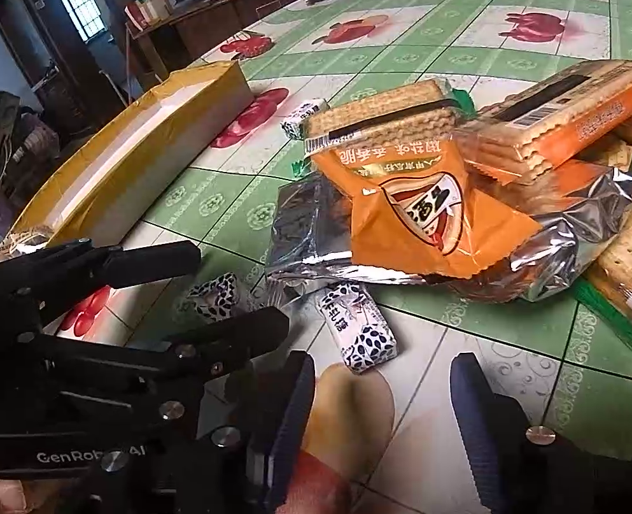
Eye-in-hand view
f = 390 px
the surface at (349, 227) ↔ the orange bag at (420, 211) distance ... 38 mm
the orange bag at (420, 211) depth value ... 124 mm
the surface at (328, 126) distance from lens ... 226 mm
